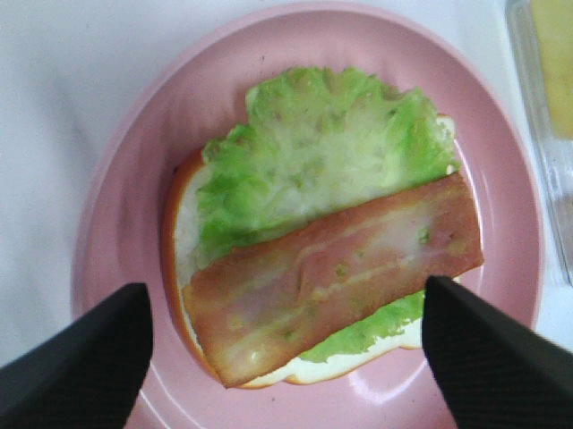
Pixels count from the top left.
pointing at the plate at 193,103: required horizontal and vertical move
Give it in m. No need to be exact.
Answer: left: 0.03; up: 0.05
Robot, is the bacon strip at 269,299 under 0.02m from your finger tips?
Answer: no
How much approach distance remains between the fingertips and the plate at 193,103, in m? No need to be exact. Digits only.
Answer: 0.06
